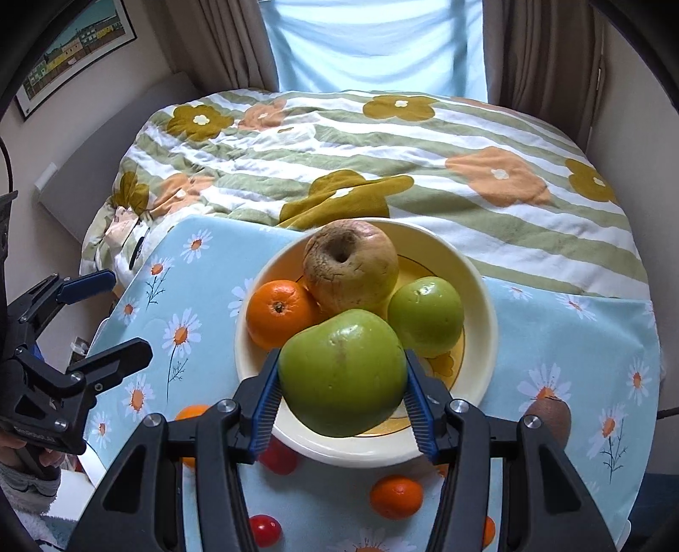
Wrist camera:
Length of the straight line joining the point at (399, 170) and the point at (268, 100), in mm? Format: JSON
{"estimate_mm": 870}
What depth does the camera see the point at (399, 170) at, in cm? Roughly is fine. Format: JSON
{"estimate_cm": 59}
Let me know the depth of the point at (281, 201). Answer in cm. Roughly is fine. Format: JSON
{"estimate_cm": 62}
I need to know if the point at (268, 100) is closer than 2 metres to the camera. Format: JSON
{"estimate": true}
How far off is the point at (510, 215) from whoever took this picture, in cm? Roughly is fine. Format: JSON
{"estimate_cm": 46}
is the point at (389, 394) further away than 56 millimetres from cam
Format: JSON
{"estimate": true}
